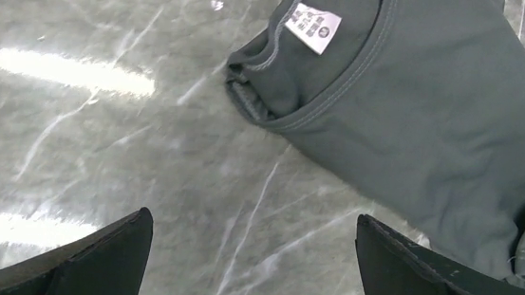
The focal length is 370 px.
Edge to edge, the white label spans 0.030 m.
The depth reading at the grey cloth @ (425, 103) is 0.265 m.
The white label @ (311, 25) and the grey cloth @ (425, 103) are 0.099 m apart.
